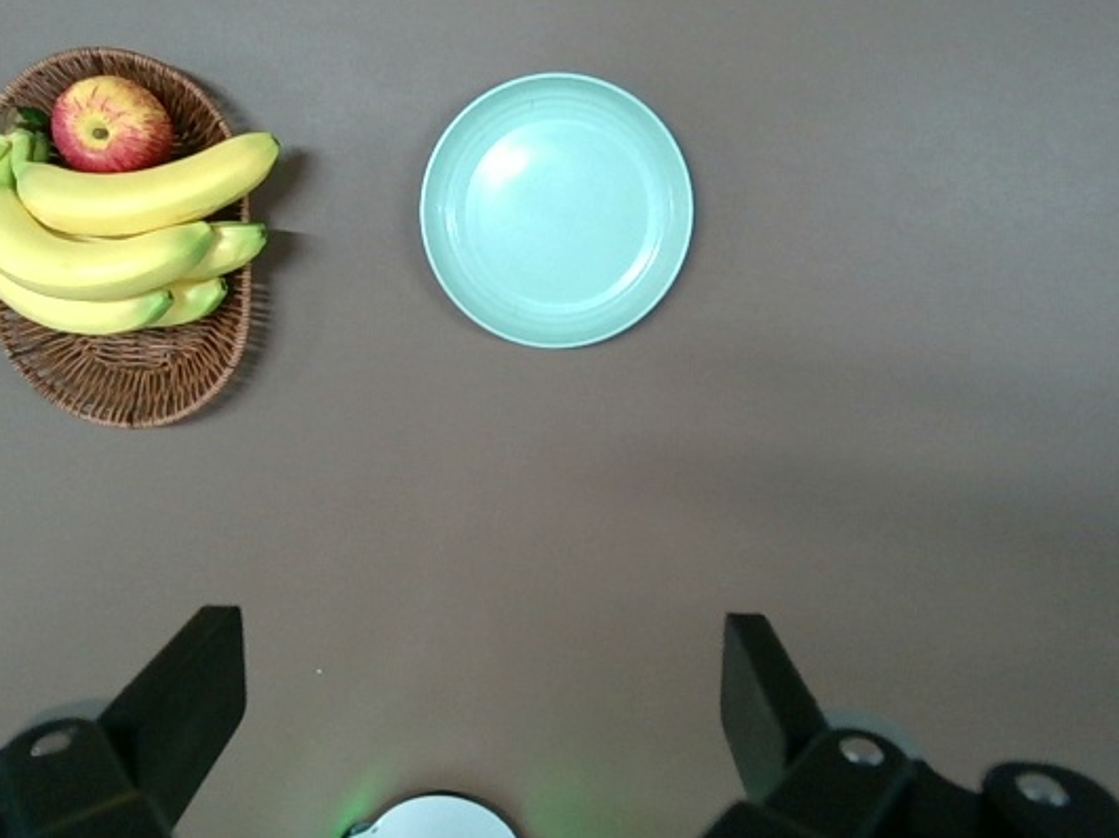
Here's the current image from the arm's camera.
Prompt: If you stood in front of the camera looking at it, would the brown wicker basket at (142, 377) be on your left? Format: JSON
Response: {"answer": "no"}

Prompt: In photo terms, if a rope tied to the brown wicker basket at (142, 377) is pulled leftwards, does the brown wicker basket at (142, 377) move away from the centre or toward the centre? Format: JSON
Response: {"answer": "away from the centre"}

